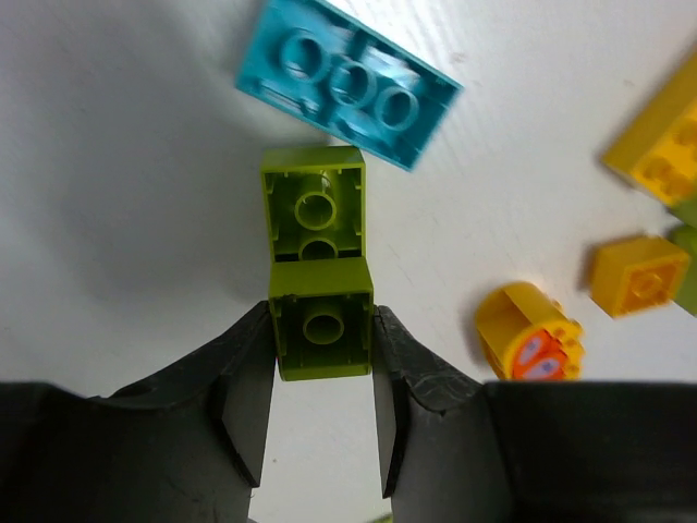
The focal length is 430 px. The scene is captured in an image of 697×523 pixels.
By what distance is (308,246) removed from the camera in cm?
14.5

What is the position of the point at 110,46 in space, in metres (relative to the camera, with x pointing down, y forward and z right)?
(-0.067, 0.130, -0.071)

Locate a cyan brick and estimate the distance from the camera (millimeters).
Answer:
(346, 82), 132 millimeters

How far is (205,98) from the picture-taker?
0.143 m

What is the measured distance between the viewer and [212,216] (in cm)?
16.6

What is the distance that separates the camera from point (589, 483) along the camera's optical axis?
2.9 centimetres

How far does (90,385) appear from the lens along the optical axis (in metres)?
0.199

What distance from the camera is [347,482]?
28.6 centimetres

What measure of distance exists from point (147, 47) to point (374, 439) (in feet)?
0.773

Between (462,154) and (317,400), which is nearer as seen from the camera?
(462,154)

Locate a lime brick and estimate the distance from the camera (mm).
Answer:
(321,332), 139 mm

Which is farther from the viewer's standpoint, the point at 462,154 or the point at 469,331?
the point at 469,331

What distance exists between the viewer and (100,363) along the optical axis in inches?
7.63

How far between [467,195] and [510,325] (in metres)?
0.066

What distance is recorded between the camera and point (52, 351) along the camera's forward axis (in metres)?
0.186

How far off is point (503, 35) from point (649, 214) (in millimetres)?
125

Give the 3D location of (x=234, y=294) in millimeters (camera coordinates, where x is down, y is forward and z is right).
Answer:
(13, 188, -46)

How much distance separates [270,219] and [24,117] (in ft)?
0.285

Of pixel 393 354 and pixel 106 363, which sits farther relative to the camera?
pixel 106 363
